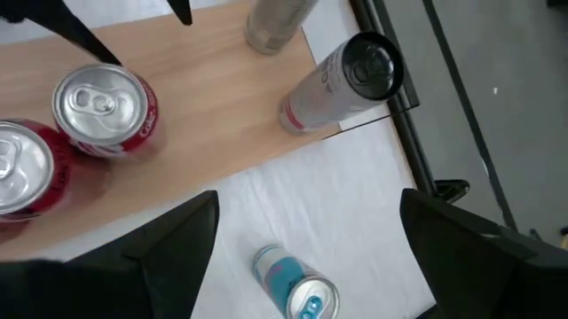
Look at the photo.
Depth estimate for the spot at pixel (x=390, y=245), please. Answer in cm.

43.7 centimeters

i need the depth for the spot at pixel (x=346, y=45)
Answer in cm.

21.1 centimeters

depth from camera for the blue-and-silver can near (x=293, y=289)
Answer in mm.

251 millimeters

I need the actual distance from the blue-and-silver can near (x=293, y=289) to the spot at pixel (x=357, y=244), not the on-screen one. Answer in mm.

198 millimeters

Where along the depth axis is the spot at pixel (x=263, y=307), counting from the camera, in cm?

37.0 centimeters

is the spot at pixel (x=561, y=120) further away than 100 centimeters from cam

Yes

